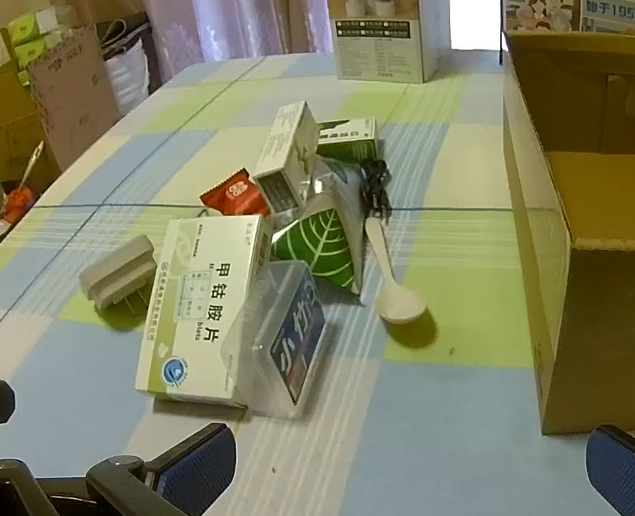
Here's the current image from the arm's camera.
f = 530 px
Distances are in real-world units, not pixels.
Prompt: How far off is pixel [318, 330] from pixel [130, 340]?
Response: 0.151 meters.

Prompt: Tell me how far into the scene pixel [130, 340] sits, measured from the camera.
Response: 0.387 meters.

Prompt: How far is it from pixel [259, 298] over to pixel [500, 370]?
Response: 0.150 meters.

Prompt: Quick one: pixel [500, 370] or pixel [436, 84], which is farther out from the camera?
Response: Pixel [436, 84].

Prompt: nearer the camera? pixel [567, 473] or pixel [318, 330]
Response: Pixel [567, 473].

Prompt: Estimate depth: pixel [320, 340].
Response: 0.347 meters.

